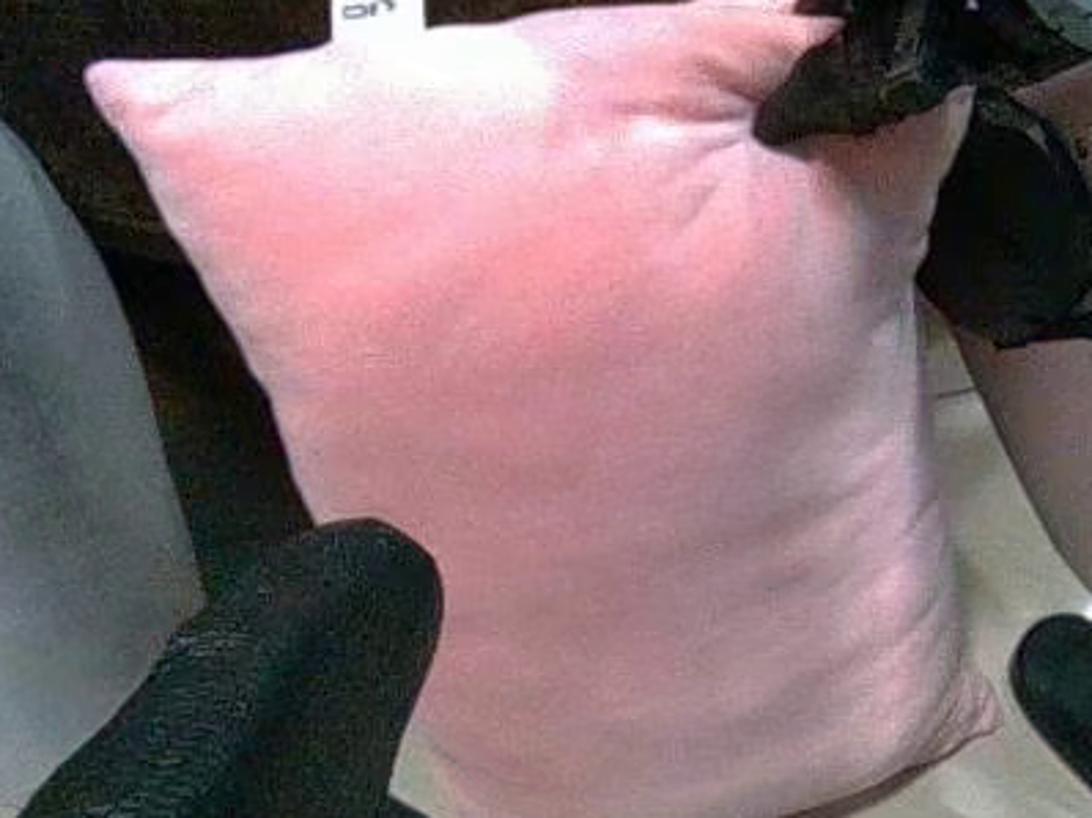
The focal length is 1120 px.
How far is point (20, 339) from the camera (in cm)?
38.2
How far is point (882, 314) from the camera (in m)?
0.353
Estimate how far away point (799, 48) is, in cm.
30.8
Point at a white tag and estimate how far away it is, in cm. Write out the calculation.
Pixel: (380, 12)
Opposite edges: (333, 21), (422, 6)
Size in pixels = √((422 - 333)² + (21 - 6)²) = 90 px
Actual size ≈ 2.7 cm
Distance = focal length × actual size / size in pixels = 1120 × 2.7 / 90 = 33.6 cm
